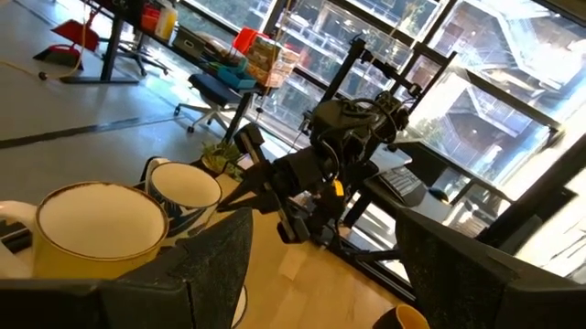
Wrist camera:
**Question:** Robot self-check: advance 0.5 metres in gripper direction; still short of the blue-patterned mug seen at 184,188? Return a boolean.
**Answer:** False

**Question:** By how much, and which way, is the blue-patterned mug seen at 184,188 off to the side of the gripper?
**Answer:** 0.141 metres to the left, more or less.

**Question:** Aligning with the cream mug seen at 96,224. Lateral correction? Vertical correction?
**Answer:** Roughly 0.171 metres to the left and 0.068 metres down.

**Question:** Along the gripper's pointing direction, would the cream mug seen at 96,224 lie beyond a 0.04 metres advance? Return a boolean.
**Answer:** True

